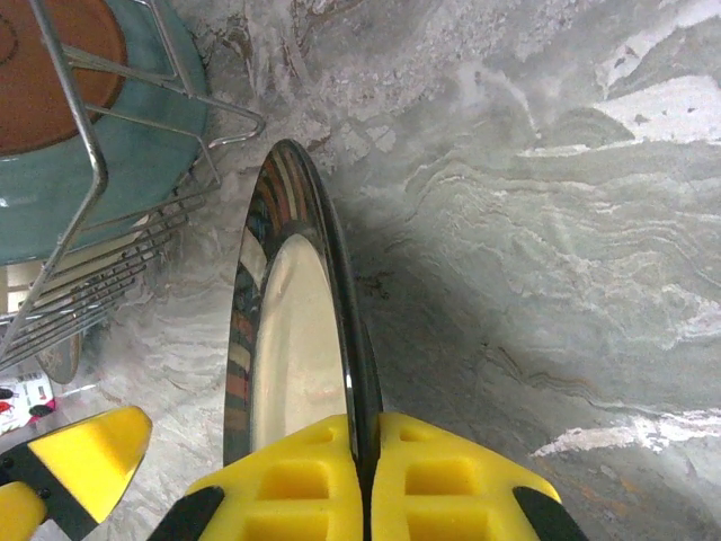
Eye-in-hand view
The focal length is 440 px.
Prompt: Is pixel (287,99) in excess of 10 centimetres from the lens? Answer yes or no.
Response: yes

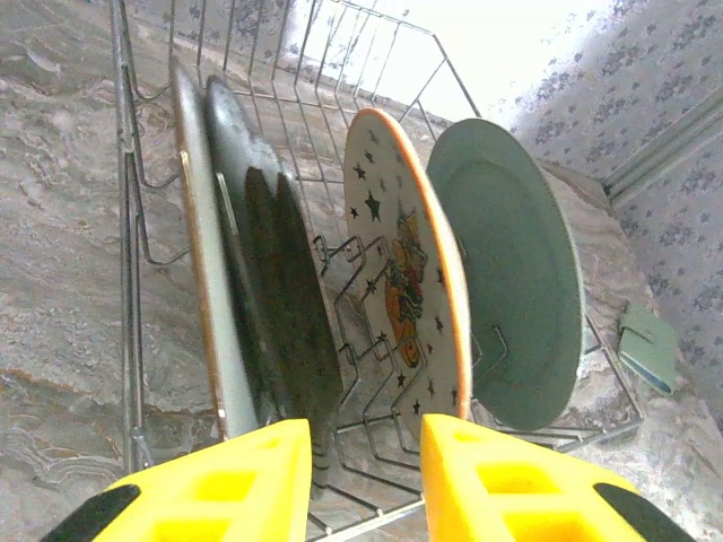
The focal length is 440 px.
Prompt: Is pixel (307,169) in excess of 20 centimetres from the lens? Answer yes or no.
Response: yes

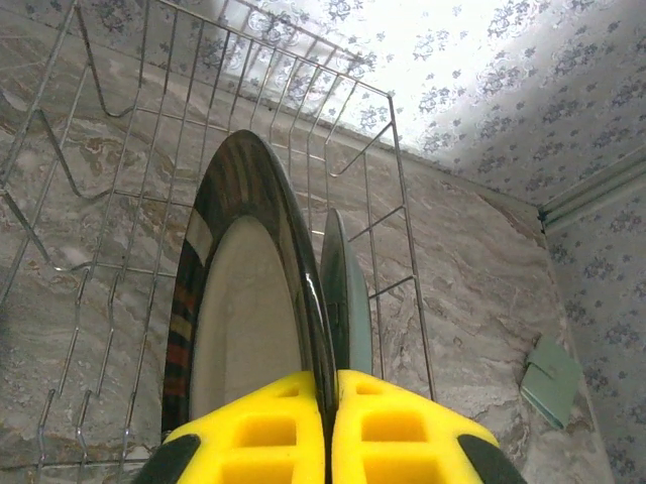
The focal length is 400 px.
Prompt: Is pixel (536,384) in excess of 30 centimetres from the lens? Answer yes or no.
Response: yes

